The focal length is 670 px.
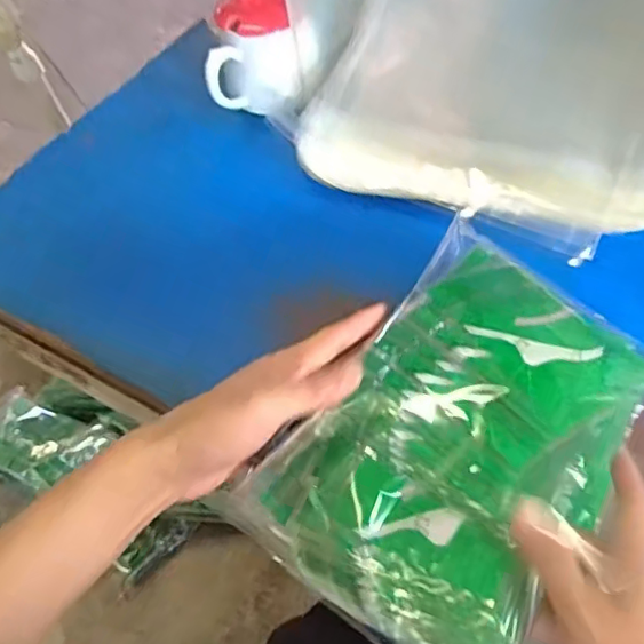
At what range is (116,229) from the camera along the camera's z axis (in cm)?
62.7

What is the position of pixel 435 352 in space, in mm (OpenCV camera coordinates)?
(73, 20, 419)

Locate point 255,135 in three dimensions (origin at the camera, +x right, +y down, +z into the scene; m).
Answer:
(-0.060, -0.178, 0.668)

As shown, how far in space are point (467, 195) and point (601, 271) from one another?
0.129 m

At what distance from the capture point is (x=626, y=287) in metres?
0.519

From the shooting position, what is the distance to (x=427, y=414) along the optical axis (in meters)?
0.398

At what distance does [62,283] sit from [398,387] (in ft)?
1.118

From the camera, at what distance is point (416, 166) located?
23.00 inches

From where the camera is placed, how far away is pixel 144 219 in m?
0.631

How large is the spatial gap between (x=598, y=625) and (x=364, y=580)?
0.412 feet

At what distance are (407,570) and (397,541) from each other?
0.017m

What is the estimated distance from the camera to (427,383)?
409 millimetres

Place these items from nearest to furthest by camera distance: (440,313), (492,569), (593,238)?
(492,569), (440,313), (593,238)

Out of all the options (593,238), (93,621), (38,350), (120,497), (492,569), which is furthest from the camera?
(93,621)

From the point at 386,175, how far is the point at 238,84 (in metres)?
0.180

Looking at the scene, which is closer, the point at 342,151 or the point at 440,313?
the point at 440,313

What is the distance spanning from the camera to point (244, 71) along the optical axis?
2.135 feet

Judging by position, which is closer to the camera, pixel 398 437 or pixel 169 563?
pixel 398 437

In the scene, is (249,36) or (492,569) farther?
(249,36)

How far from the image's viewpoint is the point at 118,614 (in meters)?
1.151

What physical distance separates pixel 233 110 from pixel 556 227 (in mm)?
329

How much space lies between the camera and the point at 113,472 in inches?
15.22

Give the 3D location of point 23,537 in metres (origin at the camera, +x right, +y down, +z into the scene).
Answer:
(-0.152, 0.112, 0.370)
